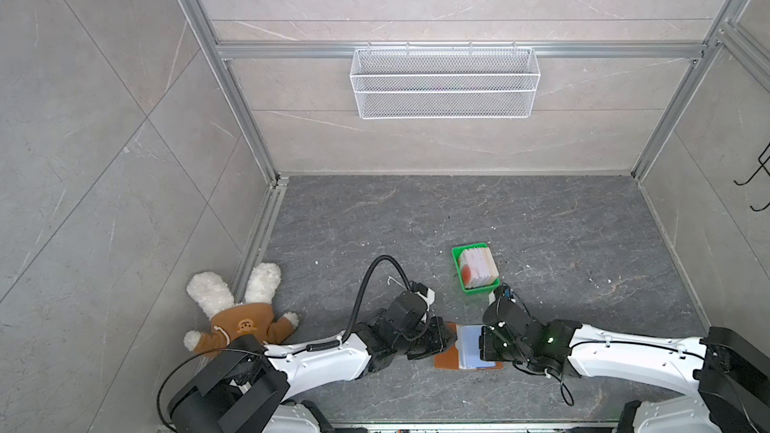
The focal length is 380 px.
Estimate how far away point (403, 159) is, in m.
1.227
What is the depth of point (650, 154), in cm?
120.1
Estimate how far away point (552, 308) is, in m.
0.948
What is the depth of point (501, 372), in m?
0.845
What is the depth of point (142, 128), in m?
0.730
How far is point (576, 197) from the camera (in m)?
1.178
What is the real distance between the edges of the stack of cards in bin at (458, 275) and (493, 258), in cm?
9.6
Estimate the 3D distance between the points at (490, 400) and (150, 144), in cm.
85.5
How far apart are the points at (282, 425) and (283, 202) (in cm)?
74.7
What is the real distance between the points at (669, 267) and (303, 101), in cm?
109.2
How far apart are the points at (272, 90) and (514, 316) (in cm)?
85.8
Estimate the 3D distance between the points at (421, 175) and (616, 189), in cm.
61.5
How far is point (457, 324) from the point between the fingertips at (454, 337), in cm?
5.9
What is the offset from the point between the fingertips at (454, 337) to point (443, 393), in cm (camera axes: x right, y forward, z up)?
-2.4, -3.0, -10.9
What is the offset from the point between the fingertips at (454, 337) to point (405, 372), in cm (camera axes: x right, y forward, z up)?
-10.7, -0.3, -7.6
